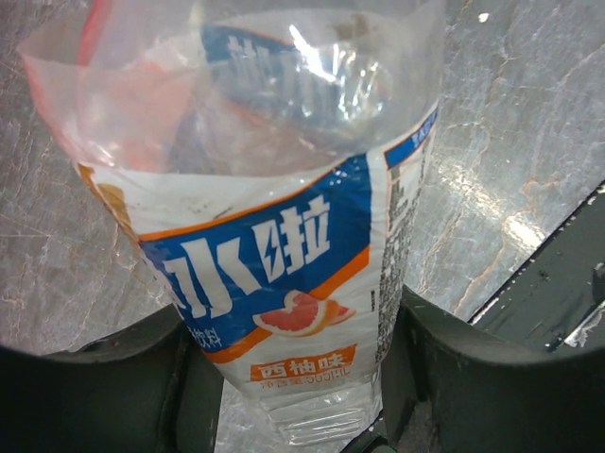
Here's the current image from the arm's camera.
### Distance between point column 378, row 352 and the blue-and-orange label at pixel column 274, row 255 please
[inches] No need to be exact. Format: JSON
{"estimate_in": 2}

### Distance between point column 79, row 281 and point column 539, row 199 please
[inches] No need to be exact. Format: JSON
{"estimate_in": 15}

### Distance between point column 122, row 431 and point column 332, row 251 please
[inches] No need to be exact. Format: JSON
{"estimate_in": 2}

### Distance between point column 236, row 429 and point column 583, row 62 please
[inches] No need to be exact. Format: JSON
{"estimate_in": 16}

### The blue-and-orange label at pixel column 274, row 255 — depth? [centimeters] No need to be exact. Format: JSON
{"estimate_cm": 6}

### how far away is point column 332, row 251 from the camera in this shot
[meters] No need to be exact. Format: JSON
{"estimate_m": 0.06}

